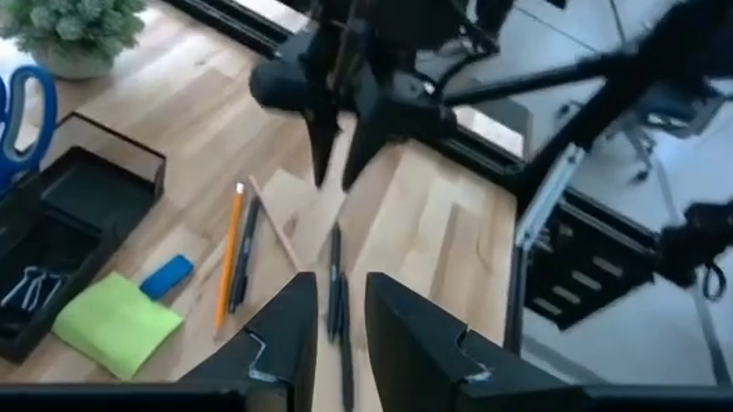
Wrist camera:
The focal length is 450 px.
Should the camera swing left or right to carry the orange pen near [239, 186] away from the centre of the view? Return JSON.
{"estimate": "right"}
If the black pen near [239, 278] were knocked straight sideways toward the farther of the photo's left and right edges, which edge would it head for, right or left? Return JSON.
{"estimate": "right"}
Going by the picture, should the black pen near [239, 278] be shifted right or left to make it less off-centre? Return JSON.
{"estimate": "right"}
